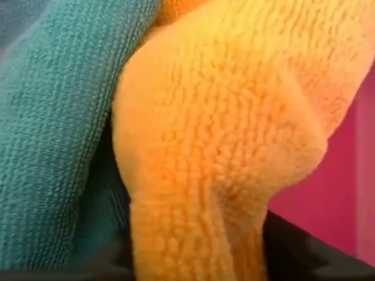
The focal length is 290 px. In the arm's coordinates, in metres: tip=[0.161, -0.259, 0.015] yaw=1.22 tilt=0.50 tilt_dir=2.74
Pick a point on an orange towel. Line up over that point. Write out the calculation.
Orange towel: pixel (226, 152)
Where the gripper would land: (207, 211)
Gap right in the picture ≈ 0.000 m
Gap up in the picture ≈ 0.015 m
Picture right, in the arm's axes = (cos(yaw), sin(yaw)) = (cos(1.22), sin(1.22)) = (0.344, 0.939)
Picture up, in the arm's axes = (-sin(yaw), cos(yaw)) = (-0.939, 0.344)
Move = gap right · picture right + gap up · picture up = 0.000 · (0.344, 0.939) + 0.015 · (-0.939, 0.344) = (-0.014, 0.005) m
New position = tip + move = (0.161, -0.259) + (-0.014, 0.005) = (0.147, -0.254) m
Length of the move = √((-0.014)² + 0.005²) = 0.015 m
Already lined up (within 0.02 m)? 0.015 < 0.02, so yes
